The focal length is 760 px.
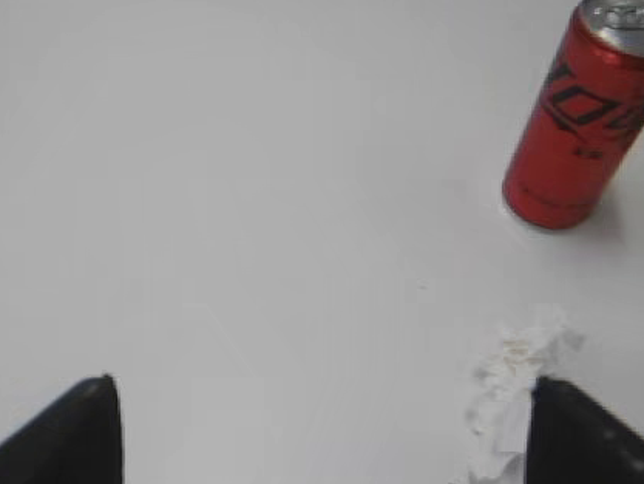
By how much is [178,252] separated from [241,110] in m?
0.12

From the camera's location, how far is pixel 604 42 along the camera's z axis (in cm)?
36.6

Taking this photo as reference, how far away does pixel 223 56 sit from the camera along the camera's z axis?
1.732 feet

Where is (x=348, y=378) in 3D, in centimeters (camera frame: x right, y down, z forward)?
(1.4, 7.2, 40.4)

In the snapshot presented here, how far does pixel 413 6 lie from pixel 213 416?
34.5 centimetres

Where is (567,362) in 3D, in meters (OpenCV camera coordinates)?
(0.134, 0.066, 0.421)

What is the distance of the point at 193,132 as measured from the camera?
1.602 ft

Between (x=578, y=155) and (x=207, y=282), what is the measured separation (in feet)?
0.71

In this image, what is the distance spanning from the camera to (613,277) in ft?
1.49

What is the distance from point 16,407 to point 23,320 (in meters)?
0.05

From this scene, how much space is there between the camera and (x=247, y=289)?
42.7 cm

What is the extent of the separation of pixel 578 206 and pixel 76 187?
0.982ft

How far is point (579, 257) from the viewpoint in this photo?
18.11 inches

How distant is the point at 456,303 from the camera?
1.425ft

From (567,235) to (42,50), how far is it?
1.206ft

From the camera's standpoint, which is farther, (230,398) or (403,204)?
(403,204)

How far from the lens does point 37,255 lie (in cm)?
42.8

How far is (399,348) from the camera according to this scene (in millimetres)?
416

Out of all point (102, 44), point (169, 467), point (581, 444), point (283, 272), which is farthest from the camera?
point (102, 44)

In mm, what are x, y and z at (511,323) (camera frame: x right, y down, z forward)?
(107, 46, 431)

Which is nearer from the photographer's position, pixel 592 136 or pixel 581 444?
pixel 581 444

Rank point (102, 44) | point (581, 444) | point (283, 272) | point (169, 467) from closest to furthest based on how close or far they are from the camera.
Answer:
point (581, 444) < point (169, 467) < point (283, 272) < point (102, 44)

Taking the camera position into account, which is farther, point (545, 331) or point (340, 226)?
point (340, 226)
